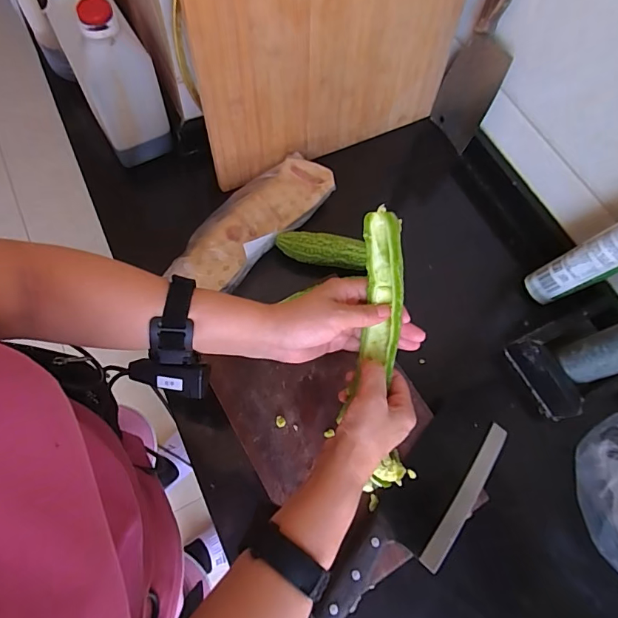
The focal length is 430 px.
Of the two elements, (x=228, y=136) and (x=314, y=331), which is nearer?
(x=314, y=331)

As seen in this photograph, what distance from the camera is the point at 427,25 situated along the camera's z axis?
59.2 cm

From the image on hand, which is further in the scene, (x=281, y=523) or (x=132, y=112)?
(x=132, y=112)

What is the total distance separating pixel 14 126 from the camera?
1.574m

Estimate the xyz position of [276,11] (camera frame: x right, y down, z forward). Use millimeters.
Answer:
(-37, -334, 473)

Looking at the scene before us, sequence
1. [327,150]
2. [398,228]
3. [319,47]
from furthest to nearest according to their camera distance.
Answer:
[327,150] > [319,47] > [398,228]

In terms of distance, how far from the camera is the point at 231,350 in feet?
1.246

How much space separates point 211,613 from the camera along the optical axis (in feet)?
0.998

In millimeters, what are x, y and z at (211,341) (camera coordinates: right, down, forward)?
(-85, 28, 369)

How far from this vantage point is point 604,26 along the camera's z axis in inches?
18.87

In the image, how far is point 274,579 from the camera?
0.308m

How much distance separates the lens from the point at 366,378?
1.281 feet

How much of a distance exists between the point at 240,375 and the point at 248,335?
17.1 centimetres

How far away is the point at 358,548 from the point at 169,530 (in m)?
0.191

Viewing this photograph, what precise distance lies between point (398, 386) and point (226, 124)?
1.301 feet

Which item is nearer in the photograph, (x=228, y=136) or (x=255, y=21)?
(x=255, y=21)

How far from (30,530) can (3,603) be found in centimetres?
2.8

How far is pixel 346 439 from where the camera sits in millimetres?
363

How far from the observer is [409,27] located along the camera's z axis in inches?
22.93

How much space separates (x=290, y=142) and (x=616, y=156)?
1.340 ft

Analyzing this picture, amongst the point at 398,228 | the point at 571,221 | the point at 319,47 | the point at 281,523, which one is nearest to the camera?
the point at 281,523

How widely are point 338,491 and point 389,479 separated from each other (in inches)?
6.42

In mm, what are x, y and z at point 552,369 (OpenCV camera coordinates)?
(298, 74, 555)
